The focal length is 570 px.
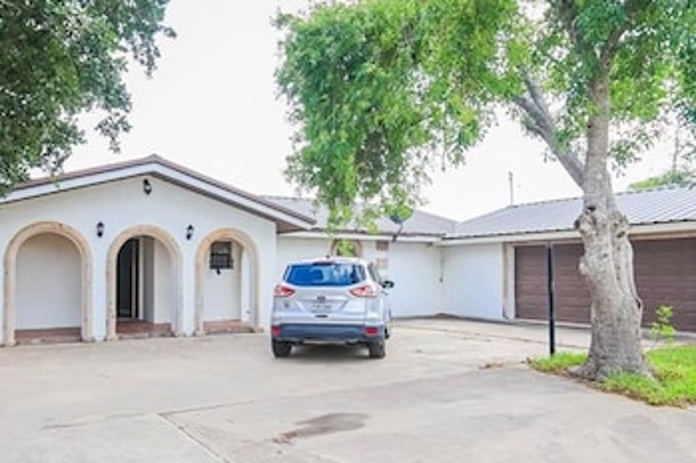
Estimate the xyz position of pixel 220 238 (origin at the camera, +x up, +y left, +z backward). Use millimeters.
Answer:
(-208, 3317, -14692)

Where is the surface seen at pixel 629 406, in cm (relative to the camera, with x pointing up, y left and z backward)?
(-213, -340, -694)

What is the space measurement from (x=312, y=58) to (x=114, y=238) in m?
6.26

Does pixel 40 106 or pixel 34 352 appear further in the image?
pixel 34 352

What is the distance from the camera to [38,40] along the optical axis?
5.42m

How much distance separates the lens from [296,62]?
11.4m

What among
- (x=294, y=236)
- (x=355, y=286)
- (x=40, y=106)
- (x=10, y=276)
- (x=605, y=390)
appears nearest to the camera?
(x=40, y=106)

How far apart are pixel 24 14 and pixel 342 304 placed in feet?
21.0

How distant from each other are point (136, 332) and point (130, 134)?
313 inches

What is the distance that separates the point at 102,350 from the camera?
37.5 feet

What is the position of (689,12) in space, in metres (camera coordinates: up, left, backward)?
(2.57, -4.03, -7.07)

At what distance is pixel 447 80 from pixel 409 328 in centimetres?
892

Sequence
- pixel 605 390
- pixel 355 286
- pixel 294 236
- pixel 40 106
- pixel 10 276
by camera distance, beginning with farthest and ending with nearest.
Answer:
1. pixel 294 236
2. pixel 10 276
3. pixel 355 286
4. pixel 605 390
5. pixel 40 106

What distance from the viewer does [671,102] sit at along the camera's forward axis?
9178mm

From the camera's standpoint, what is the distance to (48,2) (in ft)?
16.8

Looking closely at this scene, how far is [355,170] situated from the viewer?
12.0m

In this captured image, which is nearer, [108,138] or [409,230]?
[108,138]

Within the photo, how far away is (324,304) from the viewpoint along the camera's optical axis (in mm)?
10011

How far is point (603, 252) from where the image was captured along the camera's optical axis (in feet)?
28.7

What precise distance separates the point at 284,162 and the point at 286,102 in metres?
1.40

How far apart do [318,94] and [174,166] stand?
4.39 m

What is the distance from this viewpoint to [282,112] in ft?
42.8
